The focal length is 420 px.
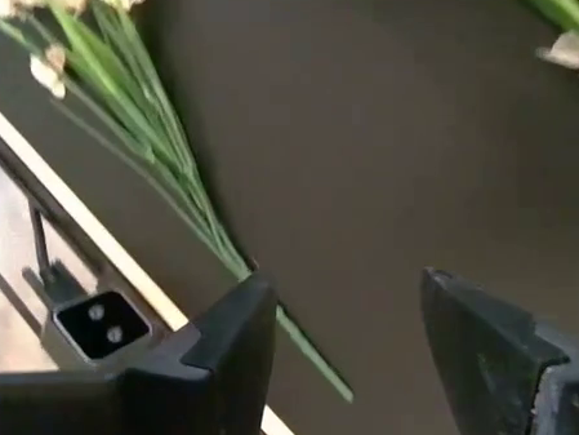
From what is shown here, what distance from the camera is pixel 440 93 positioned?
0.17 meters

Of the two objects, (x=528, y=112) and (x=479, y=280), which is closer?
(x=528, y=112)

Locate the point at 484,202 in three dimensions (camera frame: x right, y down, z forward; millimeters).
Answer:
(82, -7, 170)

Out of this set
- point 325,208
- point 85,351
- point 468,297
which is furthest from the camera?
point 85,351

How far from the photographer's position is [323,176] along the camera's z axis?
0.20 metres

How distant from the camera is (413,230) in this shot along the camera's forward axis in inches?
7.38

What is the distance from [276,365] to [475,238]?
13.2 centimetres

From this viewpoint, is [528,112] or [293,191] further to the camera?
[293,191]

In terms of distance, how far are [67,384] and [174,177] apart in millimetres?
215

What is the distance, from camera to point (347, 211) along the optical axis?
201 millimetres

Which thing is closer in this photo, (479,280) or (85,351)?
(479,280)

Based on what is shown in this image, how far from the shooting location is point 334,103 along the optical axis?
0.20m

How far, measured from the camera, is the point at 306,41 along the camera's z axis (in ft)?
0.65

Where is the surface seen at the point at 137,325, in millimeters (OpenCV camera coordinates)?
(-92, 66, 261)

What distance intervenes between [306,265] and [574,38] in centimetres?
15.1

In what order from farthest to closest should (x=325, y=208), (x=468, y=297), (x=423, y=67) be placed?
(x=325, y=208), (x=423, y=67), (x=468, y=297)

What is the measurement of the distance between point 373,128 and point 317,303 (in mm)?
94

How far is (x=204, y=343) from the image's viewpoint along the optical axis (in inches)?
2.59

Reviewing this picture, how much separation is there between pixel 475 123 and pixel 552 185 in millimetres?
39

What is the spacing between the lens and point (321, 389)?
22.7 centimetres

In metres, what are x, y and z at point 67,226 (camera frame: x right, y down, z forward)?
(-0.158, 0.006, 0.309)

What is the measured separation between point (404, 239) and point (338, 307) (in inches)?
2.01

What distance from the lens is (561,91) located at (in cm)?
15.0
